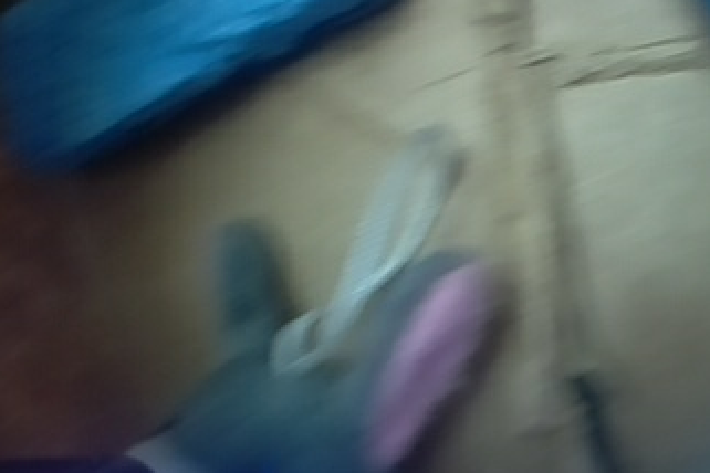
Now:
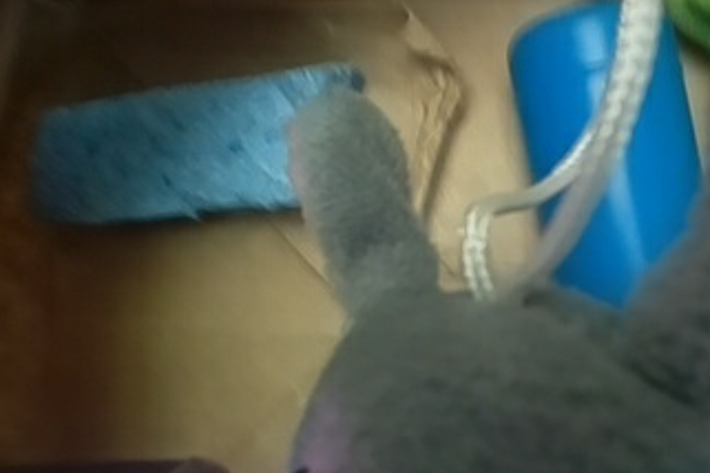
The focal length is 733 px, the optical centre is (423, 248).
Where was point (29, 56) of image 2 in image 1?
out of view
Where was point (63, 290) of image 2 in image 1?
[91, 263]
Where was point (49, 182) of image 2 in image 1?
[18, 110]
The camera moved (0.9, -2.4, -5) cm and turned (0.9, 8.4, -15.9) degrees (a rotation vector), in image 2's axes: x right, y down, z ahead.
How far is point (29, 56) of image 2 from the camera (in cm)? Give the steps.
In image 1: out of view, so can't triangulate
Estimated depth ≈ 15.8 cm
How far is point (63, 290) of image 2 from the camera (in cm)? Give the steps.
In image 1: (91, 263)
Lens distortion: small
Corrected for the turn = (91, 263) rotated by (-0.9, -8.4, 15.9) degrees = (-39, 161)
Disparity in y = 161 − 290 = -129 px
Pixels from centre = 161 − 248 = -87 px
Depth = (focal length × move down − pixels from centre × move ahead) ÷ disparity = (733 × (-2.4) − (-87) × (-5)) ÷ (-129) = (-1759.2 − 435) ÷ (-129) = -2194.2 ÷ (-129) = 17.0 cm
